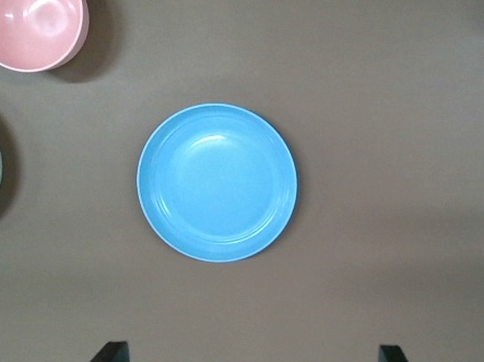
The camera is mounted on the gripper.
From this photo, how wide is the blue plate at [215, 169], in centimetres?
Approx. 19.9 centimetres
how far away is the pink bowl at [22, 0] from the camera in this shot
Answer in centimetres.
Approx. 50.0 centimetres
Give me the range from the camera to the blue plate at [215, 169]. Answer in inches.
Approx. 21.1 inches
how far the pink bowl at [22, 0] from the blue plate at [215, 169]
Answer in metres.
Approx. 0.304 metres
